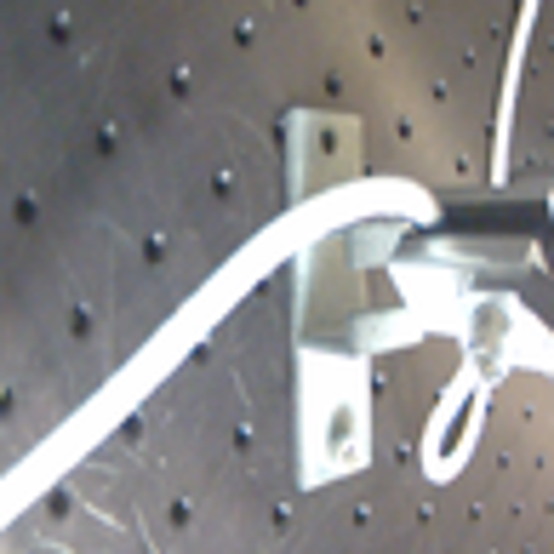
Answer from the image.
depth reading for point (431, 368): 22.0 cm.
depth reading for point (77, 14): 14.1 cm.
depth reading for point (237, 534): 17.0 cm.
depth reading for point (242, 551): 17.1 cm.
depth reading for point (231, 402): 16.9 cm.
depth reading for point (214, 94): 16.5 cm.
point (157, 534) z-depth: 15.5 cm.
